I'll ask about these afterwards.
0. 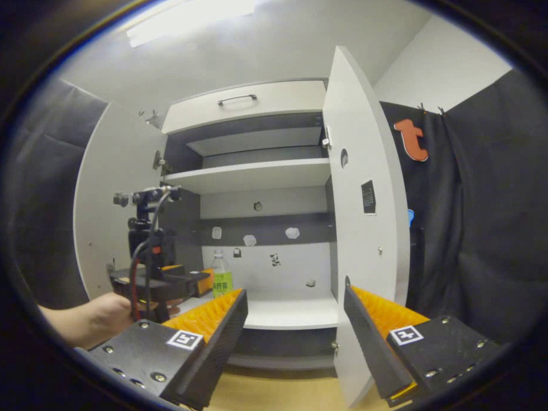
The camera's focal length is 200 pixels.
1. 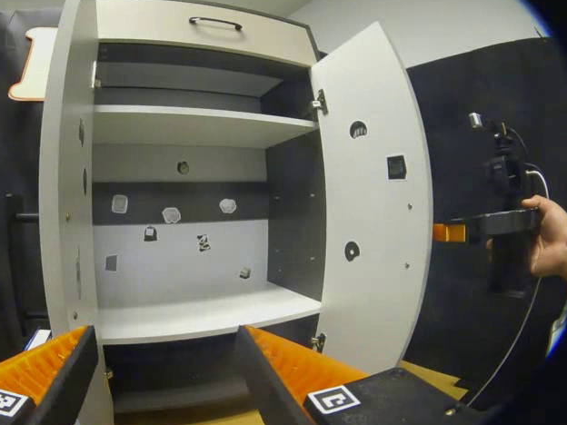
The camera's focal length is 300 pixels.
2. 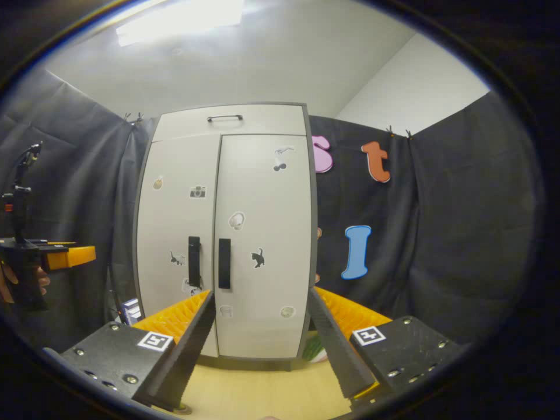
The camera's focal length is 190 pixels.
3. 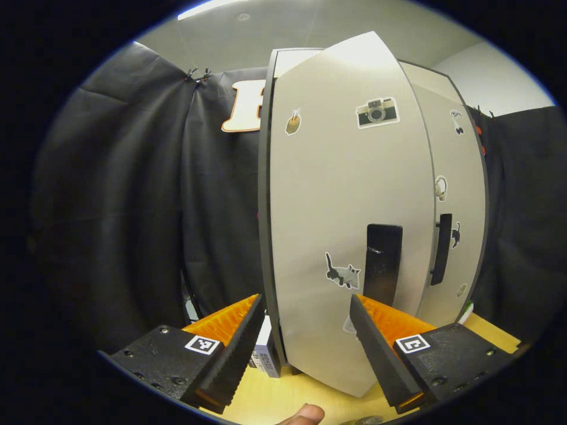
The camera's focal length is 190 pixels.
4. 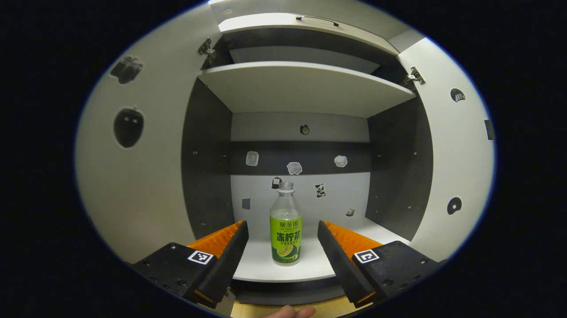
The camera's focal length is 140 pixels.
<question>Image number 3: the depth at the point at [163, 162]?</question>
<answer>0.551 m</answer>
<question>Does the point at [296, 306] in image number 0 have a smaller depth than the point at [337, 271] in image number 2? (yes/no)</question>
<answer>Yes</answer>
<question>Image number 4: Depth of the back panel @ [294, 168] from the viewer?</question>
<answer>0.411 m</answer>
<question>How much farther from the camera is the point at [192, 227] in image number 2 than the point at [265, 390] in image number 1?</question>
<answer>0.356 m</answer>
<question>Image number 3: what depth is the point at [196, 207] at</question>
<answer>0.675 m</answer>
